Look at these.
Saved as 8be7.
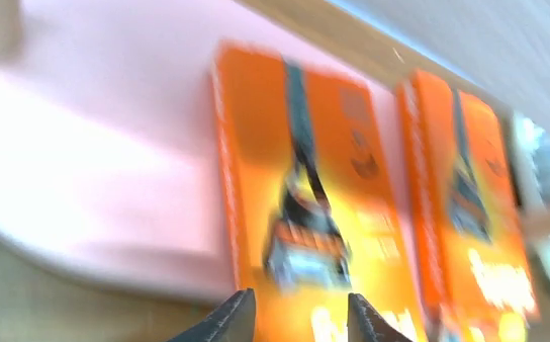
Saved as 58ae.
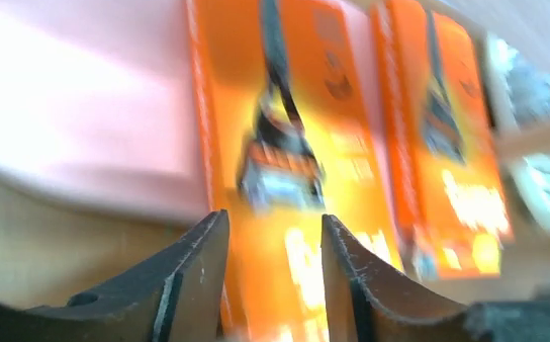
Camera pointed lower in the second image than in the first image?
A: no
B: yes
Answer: B: yes
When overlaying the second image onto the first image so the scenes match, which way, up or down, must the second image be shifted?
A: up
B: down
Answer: B: down
